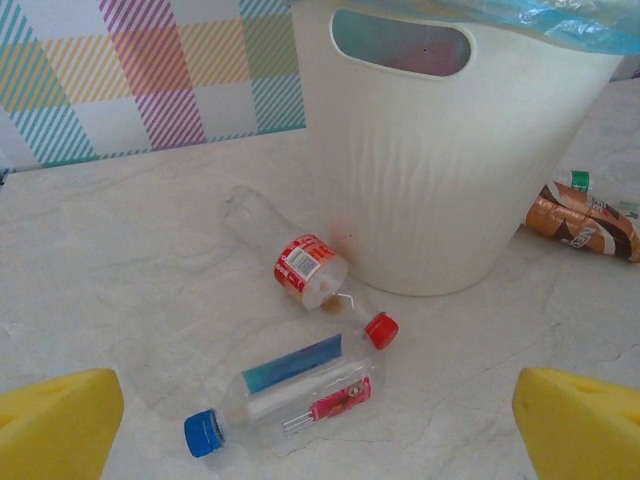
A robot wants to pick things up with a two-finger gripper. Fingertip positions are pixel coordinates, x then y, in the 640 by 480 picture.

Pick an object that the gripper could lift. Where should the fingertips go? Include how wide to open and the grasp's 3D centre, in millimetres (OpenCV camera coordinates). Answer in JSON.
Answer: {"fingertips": [[181, 454], [239, 428]], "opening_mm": 48, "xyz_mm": [-83, 161, 314]}

